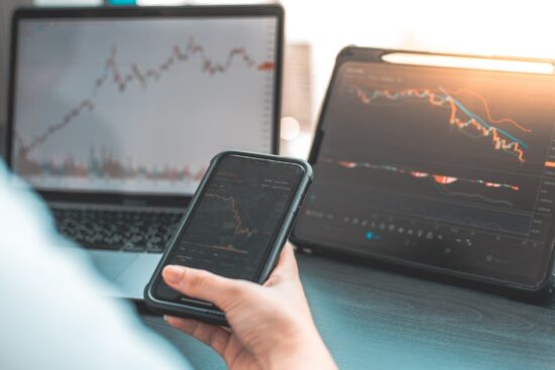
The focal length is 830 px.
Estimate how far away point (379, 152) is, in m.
0.793
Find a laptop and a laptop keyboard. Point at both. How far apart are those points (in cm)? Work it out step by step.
Laptop: at (136, 116), depth ≈ 95.6 cm
Laptop keyboard: at (117, 228), depth ≈ 87.4 cm
Difference across the image ≈ 12.4 cm
Depth difference = 95.6 - 87.4 = 8.2 cm
Distance = √(difference across the image² + depth difference²) = √(12.4² + 8.2²) = 14.9 cm
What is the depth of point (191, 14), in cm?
94.4
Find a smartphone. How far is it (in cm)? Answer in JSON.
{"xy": [233, 226], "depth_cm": 68.2}
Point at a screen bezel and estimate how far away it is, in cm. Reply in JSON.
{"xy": [138, 14], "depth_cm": 95.4}
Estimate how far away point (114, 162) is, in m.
0.955
